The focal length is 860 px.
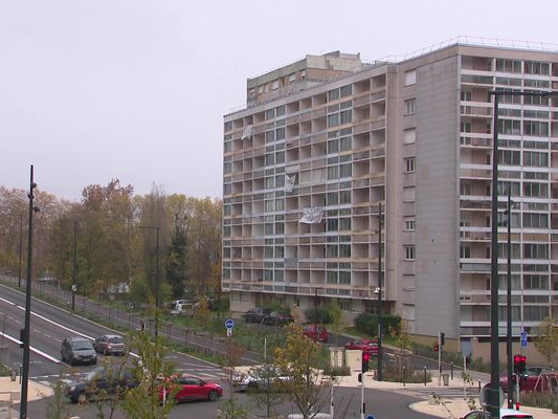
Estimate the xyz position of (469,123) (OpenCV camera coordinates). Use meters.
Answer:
(14.62, -6.63, 65.55)

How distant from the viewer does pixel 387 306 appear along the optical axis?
71.9 meters

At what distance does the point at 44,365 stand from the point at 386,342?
29096 mm

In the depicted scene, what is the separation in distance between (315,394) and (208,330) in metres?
46.8

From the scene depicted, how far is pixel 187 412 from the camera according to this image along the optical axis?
32.6m

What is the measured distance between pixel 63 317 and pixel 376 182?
95.3ft

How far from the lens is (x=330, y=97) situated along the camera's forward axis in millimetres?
79691

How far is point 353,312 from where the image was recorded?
2999 inches

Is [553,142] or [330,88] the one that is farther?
[330,88]

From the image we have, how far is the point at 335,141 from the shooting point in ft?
258

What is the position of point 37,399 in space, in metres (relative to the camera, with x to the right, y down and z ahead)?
(-10.08, 7.92, 35.86)

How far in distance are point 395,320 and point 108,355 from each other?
25.7 metres

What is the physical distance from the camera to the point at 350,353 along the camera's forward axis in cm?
4576

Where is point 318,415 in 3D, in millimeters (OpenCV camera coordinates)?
(1327, 6859, 28562)

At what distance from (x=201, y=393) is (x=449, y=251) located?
33.6 meters

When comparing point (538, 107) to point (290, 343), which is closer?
point (290, 343)

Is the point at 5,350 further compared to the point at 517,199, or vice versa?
the point at 517,199

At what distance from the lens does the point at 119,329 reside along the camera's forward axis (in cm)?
6737

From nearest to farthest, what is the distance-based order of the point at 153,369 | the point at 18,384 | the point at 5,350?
the point at 153,369 → the point at 18,384 → the point at 5,350

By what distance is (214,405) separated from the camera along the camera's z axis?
34634mm

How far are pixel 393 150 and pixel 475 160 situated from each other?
8.02 meters

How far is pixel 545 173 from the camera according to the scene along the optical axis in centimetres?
6653

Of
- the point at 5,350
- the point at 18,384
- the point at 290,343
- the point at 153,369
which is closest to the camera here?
the point at 153,369
